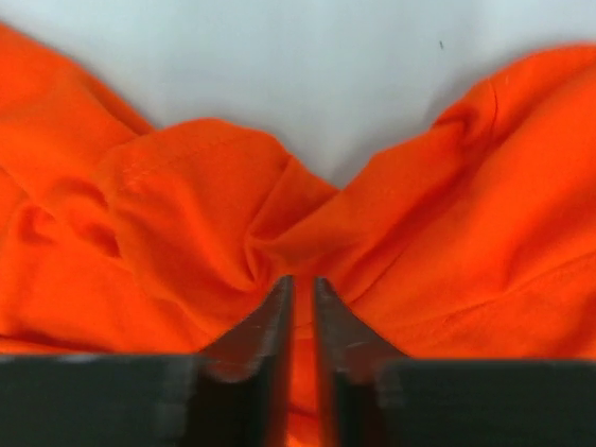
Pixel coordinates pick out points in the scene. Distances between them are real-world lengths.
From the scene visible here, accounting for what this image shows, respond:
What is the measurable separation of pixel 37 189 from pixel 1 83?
2.21 inches

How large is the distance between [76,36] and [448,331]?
231mm

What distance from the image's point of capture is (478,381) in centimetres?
3.3

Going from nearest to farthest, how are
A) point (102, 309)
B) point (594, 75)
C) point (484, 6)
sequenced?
1. point (594, 75)
2. point (484, 6)
3. point (102, 309)

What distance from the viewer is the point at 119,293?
0.684 feet

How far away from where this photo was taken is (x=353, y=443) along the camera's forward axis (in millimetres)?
59

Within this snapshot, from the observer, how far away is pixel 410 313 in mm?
183

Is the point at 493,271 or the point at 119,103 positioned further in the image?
the point at 119,103

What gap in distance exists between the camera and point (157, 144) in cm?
17.7

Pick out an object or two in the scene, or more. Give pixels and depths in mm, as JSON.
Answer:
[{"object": "orange t-shirt", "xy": [471, 193], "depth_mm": 170}]

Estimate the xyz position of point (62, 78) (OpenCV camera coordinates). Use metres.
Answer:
(-0.111, -0.068, 0.198)

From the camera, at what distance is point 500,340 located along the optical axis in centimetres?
18.4

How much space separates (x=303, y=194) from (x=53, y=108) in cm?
12.2

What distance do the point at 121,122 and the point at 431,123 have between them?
0.465ft

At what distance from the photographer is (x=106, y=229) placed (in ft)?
0.641

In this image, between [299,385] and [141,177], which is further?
[299,385]

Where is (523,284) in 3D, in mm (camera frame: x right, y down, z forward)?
(96, 26, 173)

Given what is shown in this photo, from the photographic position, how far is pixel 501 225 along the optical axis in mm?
167
